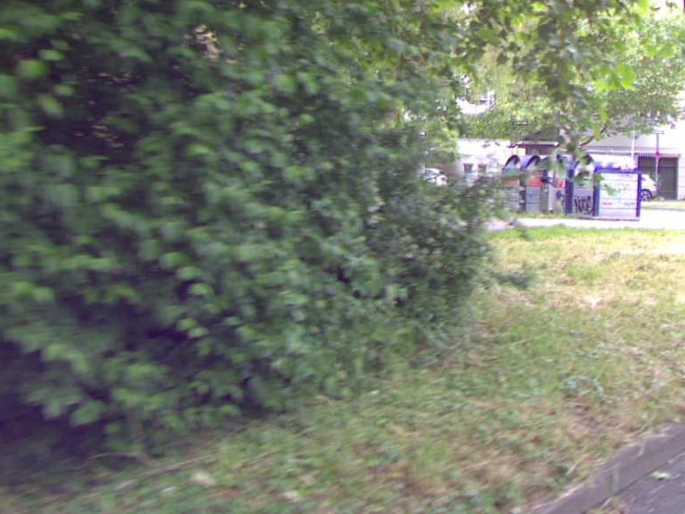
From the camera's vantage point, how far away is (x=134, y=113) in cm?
342

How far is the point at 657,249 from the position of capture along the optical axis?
47.1 ft

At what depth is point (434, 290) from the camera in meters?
6.32

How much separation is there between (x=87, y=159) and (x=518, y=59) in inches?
253

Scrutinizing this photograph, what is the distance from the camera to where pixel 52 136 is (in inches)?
148

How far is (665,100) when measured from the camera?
2006 inches

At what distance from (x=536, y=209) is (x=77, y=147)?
22685 mm

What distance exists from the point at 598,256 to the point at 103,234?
35.8 feet

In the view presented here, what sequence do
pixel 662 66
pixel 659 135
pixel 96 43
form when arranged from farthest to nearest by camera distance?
pixel 659 135 → pixel 662 66 → pixel 96 43

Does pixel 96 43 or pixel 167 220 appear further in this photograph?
pixel 167 220

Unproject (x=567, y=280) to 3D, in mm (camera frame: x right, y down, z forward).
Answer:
(2605, 242, 10437)

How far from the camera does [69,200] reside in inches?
136

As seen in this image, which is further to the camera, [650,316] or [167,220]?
[650,316]

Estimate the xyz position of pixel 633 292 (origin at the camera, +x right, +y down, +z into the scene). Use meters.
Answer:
(3.04, 0.33, 9.44)

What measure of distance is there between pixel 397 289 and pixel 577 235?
11519 millimetres

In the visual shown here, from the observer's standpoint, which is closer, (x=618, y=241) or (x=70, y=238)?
(x=70, y=238)

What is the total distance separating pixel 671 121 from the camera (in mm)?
50617

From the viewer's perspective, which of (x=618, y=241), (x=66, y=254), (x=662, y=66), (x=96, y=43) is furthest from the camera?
(x=662, y=66)

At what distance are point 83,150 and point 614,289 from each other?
7359mm

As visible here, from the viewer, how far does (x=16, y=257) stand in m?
2.99

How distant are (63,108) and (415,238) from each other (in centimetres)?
353

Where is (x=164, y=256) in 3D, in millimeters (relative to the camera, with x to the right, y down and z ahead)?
(-653, -8, 3179)

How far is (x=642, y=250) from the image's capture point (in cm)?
1356
